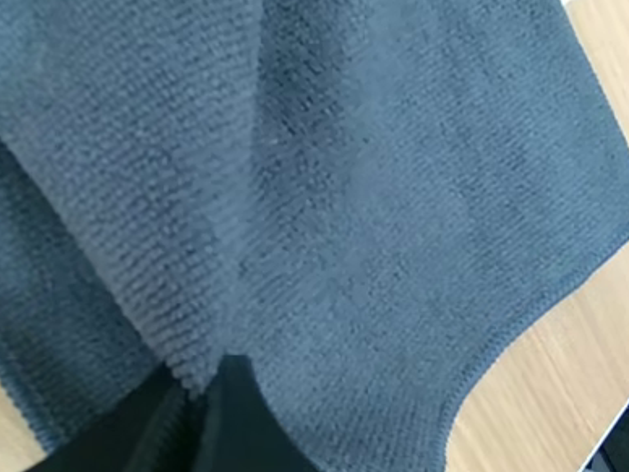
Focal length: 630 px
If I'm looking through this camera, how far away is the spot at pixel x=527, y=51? 8.1 in
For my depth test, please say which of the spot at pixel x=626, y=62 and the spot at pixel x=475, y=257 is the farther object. the spot at pixel x=626, y=62
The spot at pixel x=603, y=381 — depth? 9.5 in
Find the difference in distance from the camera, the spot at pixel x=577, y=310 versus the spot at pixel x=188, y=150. 4.6 in
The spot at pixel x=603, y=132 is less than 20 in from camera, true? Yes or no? yes
